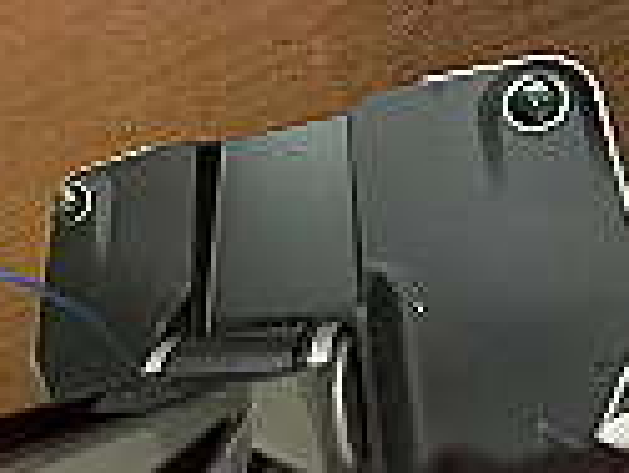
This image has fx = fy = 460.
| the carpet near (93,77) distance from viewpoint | 82 cm |
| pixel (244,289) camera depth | 51 cm |
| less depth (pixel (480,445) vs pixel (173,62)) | pixel (480,445) |
